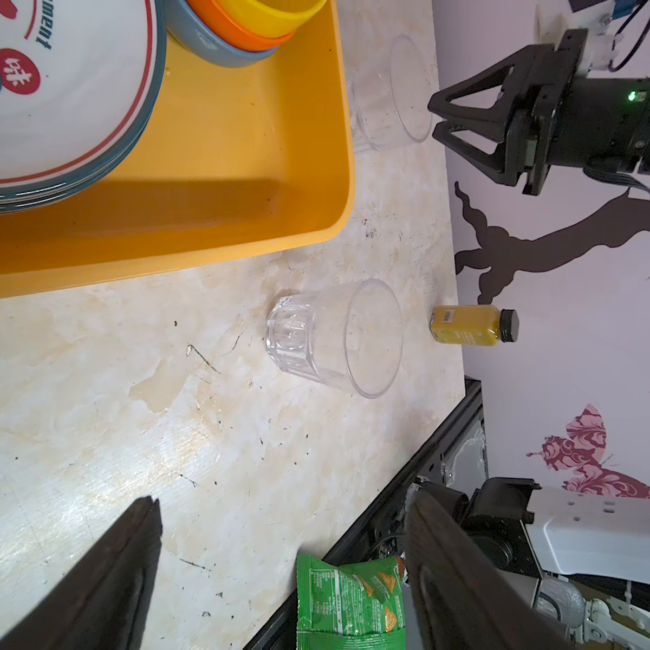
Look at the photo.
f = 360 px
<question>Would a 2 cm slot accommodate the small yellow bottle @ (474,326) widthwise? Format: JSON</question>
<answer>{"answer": false}</answer>
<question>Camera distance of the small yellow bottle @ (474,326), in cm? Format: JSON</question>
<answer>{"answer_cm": 50.6}</answer>
